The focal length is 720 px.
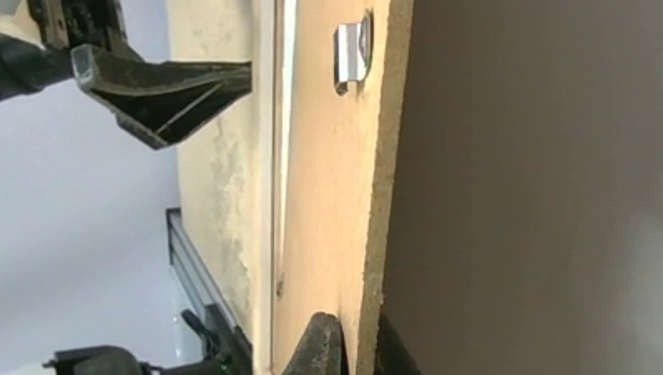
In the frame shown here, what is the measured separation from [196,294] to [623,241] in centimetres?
59.8

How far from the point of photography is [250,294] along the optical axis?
569mm

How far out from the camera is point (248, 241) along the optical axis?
1.798ft

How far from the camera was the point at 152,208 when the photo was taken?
830 mm

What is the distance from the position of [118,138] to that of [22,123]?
0.095 m

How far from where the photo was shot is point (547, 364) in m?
0.227

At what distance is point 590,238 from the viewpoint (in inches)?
7.96

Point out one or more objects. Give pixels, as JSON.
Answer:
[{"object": "small metal clip", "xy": [356, 52]}]

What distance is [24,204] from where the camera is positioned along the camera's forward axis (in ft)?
2.534

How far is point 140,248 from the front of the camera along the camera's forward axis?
0.843m

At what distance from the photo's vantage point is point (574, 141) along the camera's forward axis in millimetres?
206

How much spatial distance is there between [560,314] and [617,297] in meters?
0.026

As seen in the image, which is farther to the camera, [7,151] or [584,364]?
[7,151]

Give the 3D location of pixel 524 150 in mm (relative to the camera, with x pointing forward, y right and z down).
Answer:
(227, 61, -11)

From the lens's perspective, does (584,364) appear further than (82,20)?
No

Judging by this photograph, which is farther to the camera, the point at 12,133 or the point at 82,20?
the point at 12,133

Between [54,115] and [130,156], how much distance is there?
0.088 m

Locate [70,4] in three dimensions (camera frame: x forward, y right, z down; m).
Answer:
(0.398, -0.138, -0.096)
